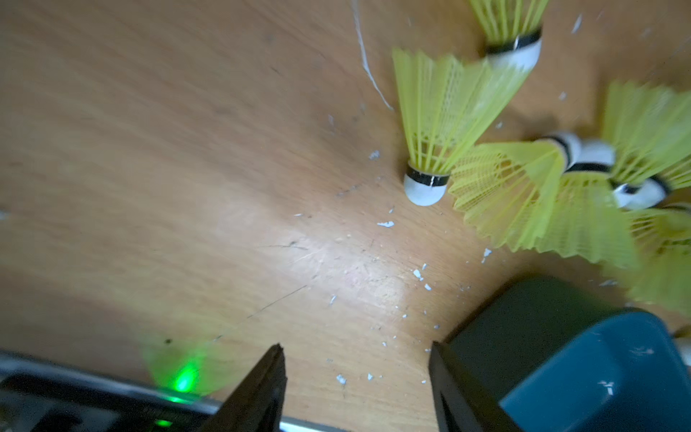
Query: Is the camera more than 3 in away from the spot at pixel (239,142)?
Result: yes
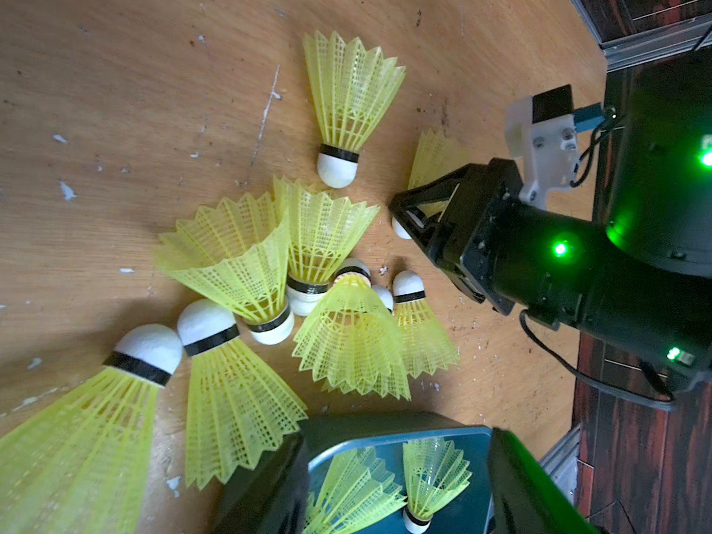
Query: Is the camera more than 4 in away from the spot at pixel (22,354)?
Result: yes
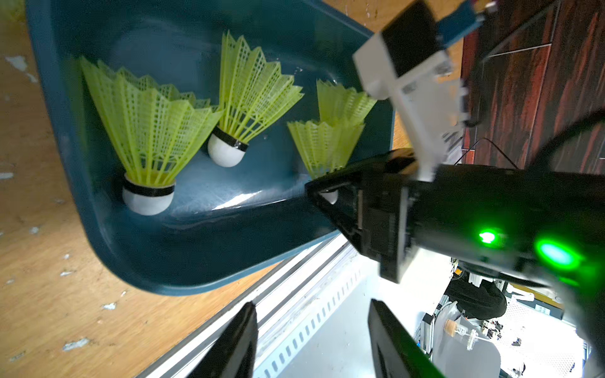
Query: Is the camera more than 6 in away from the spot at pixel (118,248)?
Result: no
